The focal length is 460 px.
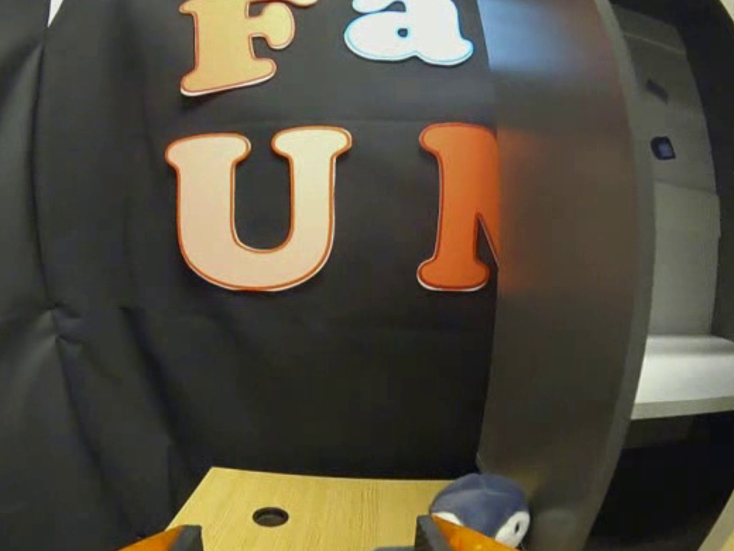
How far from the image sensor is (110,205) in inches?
29.74

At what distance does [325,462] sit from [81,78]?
3.358 ft

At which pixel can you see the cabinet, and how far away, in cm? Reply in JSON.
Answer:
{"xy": [572, 280], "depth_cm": 36.6}

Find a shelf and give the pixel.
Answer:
(700, 375)

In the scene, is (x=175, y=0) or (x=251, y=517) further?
(x=175, y=0)

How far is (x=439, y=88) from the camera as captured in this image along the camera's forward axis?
74.0 centimetres

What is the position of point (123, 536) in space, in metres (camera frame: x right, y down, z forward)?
(-0.520, 0.643, 0.724)

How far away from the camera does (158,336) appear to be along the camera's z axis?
2.562 ft

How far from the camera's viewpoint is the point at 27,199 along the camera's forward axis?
671mm

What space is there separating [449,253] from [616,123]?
46.5 cm

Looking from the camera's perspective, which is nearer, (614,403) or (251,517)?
(614,403)

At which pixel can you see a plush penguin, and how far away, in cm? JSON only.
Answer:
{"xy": [455, 509], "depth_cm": 35.6}

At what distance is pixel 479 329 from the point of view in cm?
74.2

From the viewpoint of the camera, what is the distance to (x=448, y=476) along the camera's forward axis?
769mm

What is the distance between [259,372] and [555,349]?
0.543m

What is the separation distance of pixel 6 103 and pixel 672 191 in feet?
3.809

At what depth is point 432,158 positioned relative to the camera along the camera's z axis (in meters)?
0.731

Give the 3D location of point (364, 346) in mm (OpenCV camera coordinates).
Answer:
(-3, 136, 753)

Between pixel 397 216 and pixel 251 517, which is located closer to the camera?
pixel 251 517

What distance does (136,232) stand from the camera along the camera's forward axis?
2.533 feet
